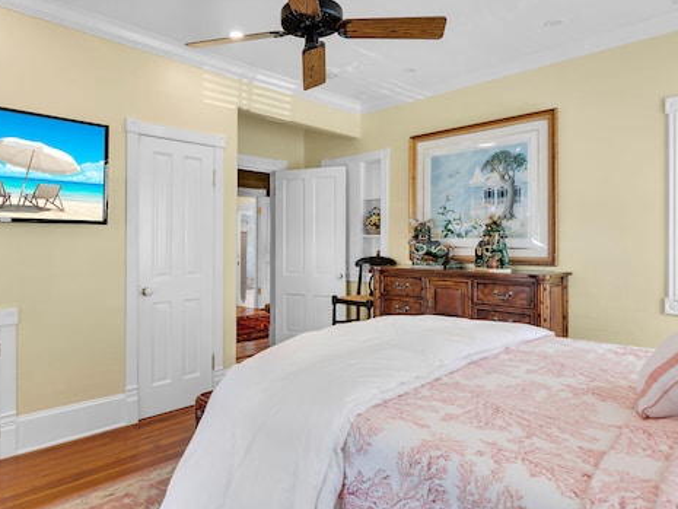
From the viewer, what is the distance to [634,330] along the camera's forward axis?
3386 mm

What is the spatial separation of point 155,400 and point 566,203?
3339mm

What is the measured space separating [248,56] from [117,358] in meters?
2.45

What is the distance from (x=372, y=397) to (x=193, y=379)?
2570 mm

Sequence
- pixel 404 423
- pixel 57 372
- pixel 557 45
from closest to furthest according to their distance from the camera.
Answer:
pixel 404 423 → pixel 57 372 → pixel 557 45

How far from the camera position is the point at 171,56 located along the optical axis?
11.2ft

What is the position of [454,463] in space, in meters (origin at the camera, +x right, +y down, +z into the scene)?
(0.27, 0.50, 1.19)

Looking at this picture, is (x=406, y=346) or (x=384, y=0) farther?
(x=384, y=0)

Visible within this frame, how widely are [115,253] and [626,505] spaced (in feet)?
10.1

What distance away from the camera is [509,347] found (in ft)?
7.51

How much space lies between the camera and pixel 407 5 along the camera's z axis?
2917 mm

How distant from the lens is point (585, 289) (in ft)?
11.8

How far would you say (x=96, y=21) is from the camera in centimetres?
296

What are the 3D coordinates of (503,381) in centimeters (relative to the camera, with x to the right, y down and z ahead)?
(58, 45, 177)

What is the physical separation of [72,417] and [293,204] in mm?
3072

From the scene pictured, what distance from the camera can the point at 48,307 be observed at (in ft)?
9.48

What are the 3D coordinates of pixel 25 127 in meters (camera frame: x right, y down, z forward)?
(-1.85, -0.75, 2.70)

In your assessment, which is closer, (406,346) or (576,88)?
(406,346)

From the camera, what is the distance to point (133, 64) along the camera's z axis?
323cm

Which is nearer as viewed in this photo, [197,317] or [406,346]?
[406,346]

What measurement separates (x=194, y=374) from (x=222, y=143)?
1829 millimetres

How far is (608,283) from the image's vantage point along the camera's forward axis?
3497 mm

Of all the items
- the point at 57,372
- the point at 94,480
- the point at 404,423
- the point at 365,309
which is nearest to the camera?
the point at 404,423
